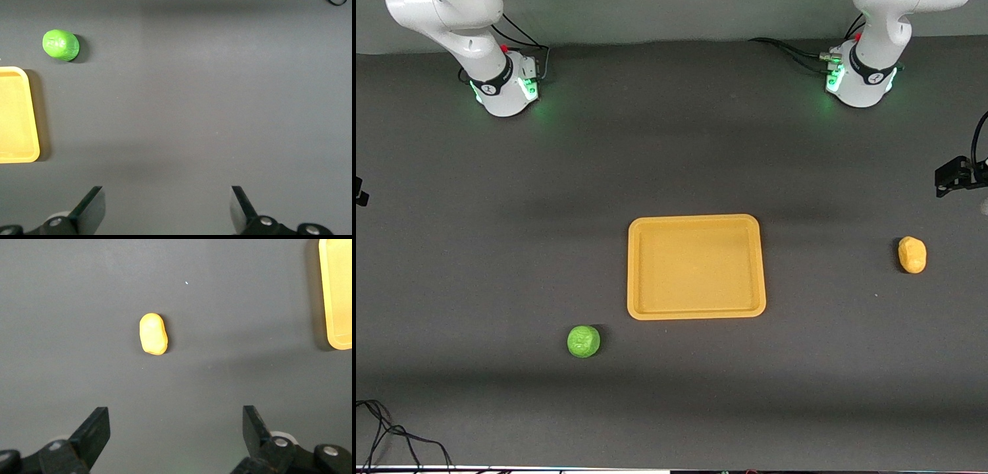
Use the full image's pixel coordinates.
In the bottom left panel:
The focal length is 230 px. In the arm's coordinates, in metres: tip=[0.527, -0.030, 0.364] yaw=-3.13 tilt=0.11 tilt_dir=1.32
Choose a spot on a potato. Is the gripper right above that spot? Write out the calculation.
Potato: at (154, 333)
Spot straight below the gripper: (191, 331)
Offset right in the picture ≈ -0.075 m
Offset up in the picture ≈ 0.003 m
Picture right, in the arm's axes = (cos(yaw), sin(yaw)) = (cos(-3.13), sin(-3.13)) = (-1.000, -0.012)
Picture up, in the arm's axes = (-sin(yaw), cos(yaw)) = (0.012, -1.000)
Move = offset right · picture right + offset up · picture up = -0.075 · (-1.000, -0.012) + 0.003 · (0.012, -1.000) = (0.075, -0.002) m
Goal = tip + move = (0.527, -0.030) + (0.075, -0.002) = (0.602, -0.032) m
Distance to move = √(0.075² + (-0.002)²) = 0.075 m
Lined up (within 0.02 m)? 0.075 ≥ 0.02, so no
